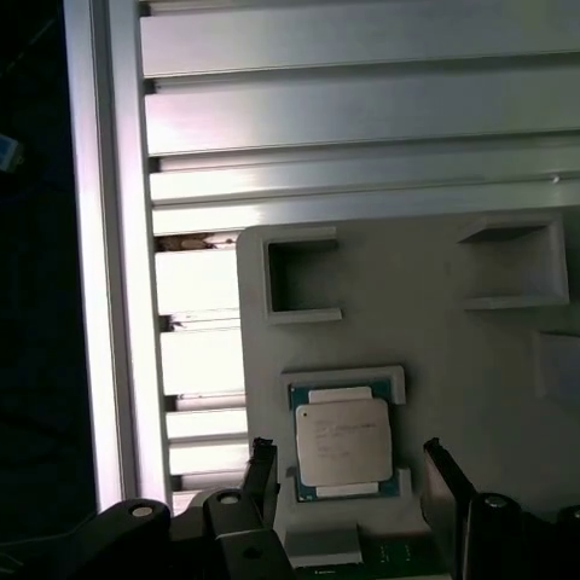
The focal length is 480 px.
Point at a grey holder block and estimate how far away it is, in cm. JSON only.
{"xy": [516, 254], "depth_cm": 23.0}
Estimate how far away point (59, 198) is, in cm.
106.8
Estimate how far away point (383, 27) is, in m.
0.24
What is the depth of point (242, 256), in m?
0.23
